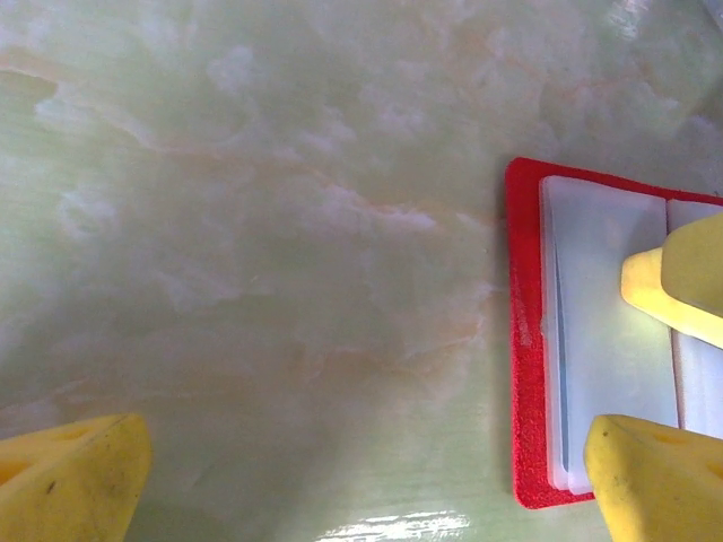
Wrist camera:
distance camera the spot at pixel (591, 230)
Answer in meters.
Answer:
Maybe 0.148 m.
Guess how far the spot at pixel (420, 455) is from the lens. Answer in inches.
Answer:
About 4.9 in.
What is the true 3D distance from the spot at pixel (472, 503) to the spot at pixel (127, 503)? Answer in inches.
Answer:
Best guess: 3.6 in.
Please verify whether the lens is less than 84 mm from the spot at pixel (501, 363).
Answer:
no
